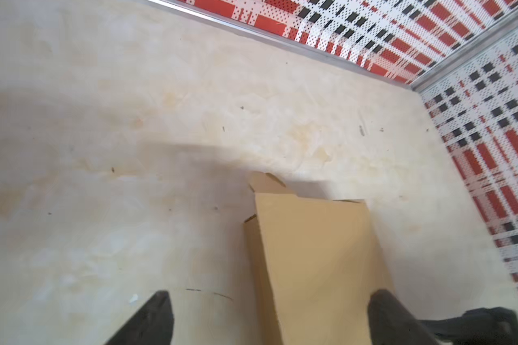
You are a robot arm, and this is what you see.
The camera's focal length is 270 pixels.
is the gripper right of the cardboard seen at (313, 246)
No
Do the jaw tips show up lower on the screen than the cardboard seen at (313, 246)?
Yes
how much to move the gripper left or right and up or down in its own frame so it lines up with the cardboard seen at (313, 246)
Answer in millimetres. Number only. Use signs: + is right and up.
[37, -83]
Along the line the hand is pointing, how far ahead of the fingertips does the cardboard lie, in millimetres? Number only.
111
